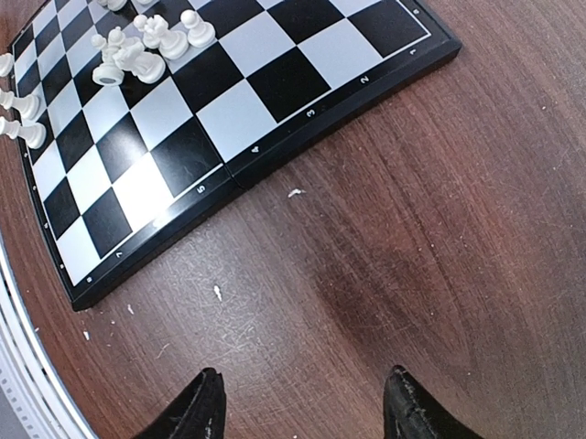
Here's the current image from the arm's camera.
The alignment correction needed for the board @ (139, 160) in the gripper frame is 9 centimetres to the left and 5 centimetres up.
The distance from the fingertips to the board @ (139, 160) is 14 centimetres.
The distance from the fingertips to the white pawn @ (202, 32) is 17 centimetres.
